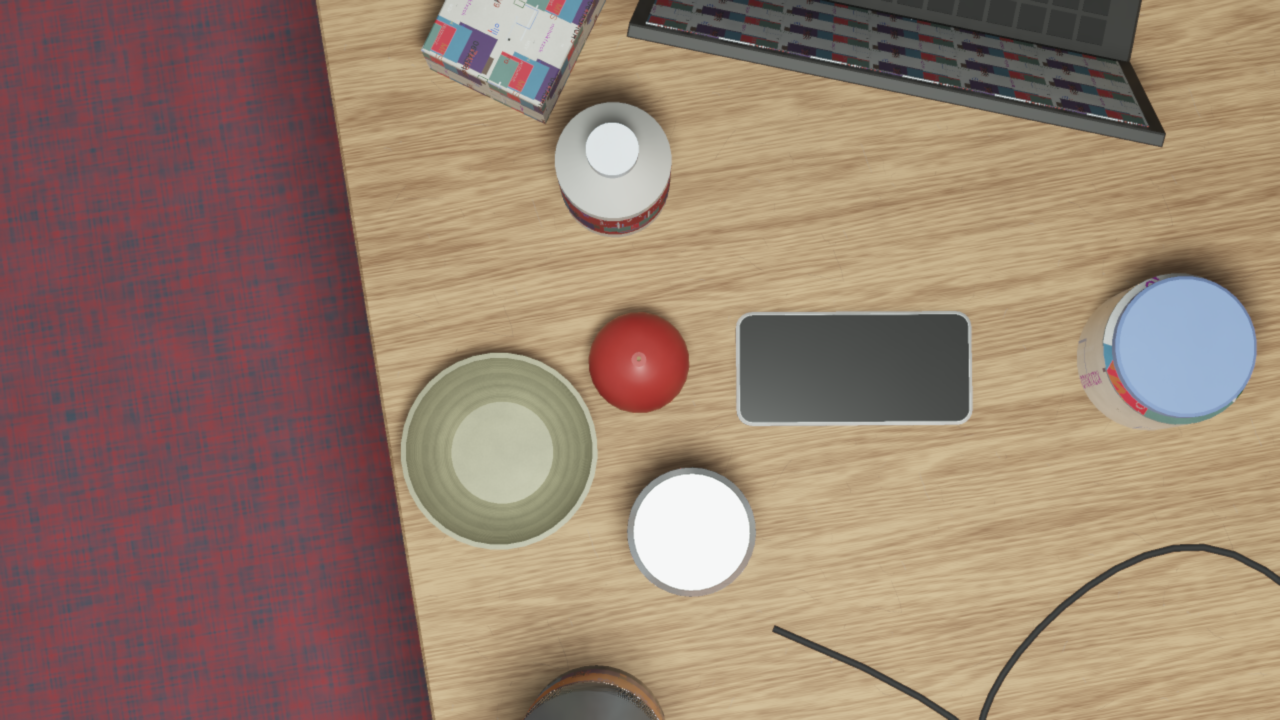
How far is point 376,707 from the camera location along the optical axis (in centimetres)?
211.4

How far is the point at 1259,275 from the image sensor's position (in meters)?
1.502

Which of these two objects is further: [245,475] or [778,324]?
[245,475]

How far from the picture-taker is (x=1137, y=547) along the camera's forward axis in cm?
149.0

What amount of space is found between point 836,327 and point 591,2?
9.84 inches

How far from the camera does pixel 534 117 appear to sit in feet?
4.924

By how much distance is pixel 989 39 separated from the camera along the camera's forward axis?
147.9cm

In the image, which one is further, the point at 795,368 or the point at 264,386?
the point at 264,386

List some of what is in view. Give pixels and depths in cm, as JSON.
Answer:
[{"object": "can", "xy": [691, 532], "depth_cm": 138.2}, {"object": "bowl", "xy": [499, 451], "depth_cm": 149.1}]

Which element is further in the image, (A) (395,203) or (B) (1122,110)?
(A) (395,203)

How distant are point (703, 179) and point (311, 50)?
745 mm

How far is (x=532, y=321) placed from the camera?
1.501 meters

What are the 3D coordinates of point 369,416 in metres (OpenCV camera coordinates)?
(-0.239, 0.050, 2.131)

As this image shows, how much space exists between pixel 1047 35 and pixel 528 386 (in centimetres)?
38.9

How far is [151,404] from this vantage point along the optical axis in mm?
2132

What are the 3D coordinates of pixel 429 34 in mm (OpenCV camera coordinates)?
(-126, -196, 1449)

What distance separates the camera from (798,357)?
1.490 metres

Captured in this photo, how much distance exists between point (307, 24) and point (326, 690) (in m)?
0.592
